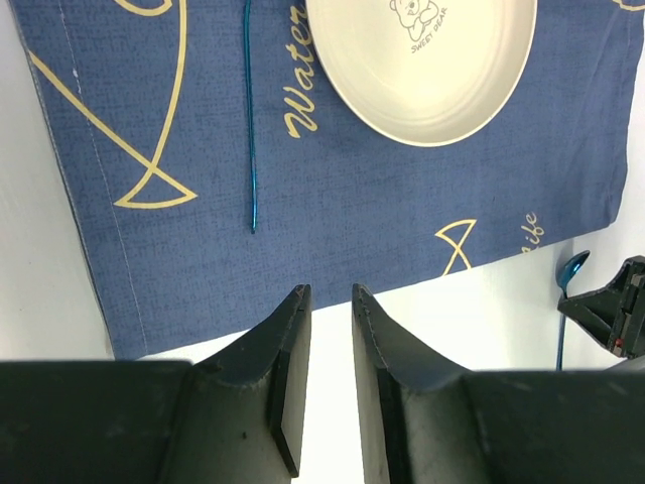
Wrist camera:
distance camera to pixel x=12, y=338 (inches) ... 9.6
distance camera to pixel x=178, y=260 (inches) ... 10.6
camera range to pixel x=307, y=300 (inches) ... 5.0
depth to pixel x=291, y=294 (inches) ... 5.2
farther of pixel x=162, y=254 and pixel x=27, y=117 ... pixel x=162, y=254
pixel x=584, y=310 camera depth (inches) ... 16.9
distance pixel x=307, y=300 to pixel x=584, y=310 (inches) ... 16.6
